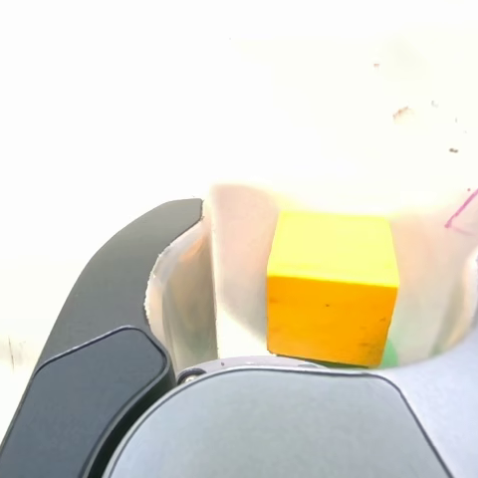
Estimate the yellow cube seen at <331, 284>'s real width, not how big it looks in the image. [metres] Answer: About 0.04 m.
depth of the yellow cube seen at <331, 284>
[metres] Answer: About 0.12 m.
